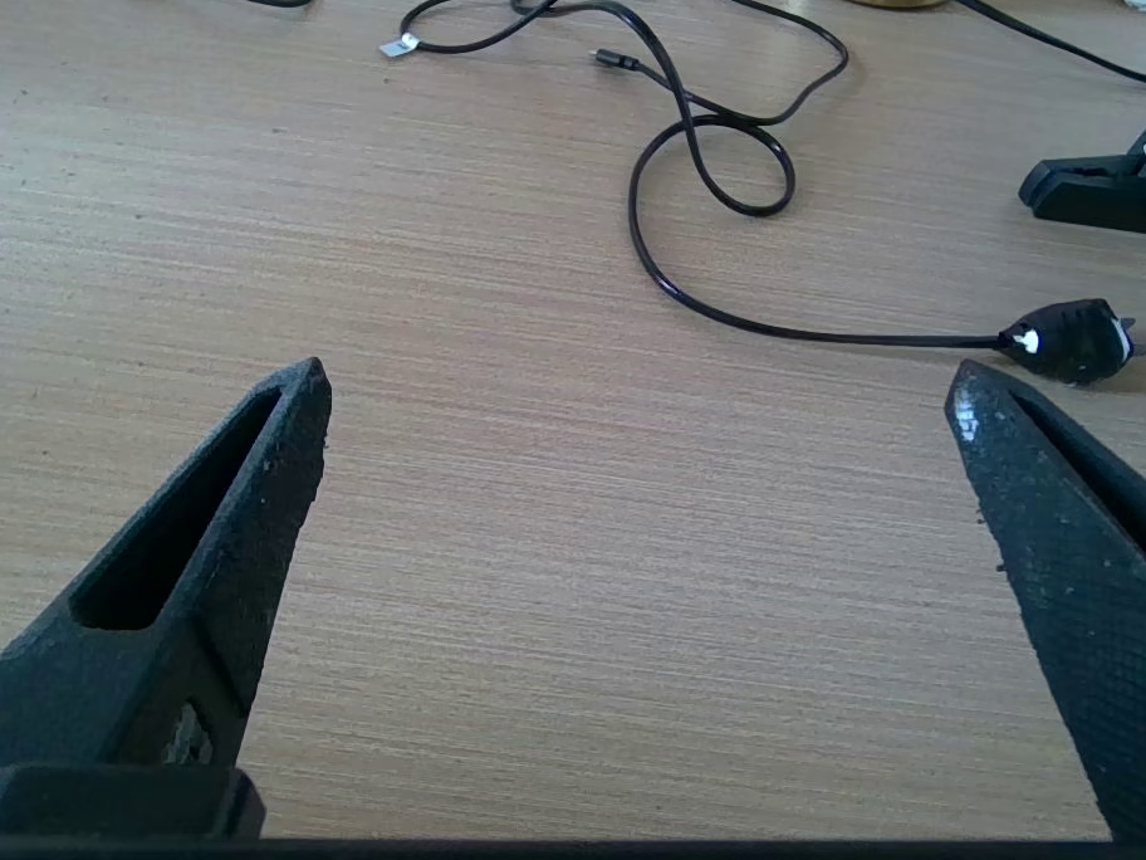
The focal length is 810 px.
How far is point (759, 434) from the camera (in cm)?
28.3
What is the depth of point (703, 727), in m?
0.23
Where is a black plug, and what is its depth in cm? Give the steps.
Position in the image: (1067, 340)
Edges: (1017, 362), (1132, 323)
Size in the image = √((1132 - 1017)² + (362 - 323)²) = 121 px
Actual size ≈ 4.3 cm
Depth = focal length × actual size / size in the image = 810 × 4.3 / 121 = 28.8 cm
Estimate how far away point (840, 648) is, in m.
0.24
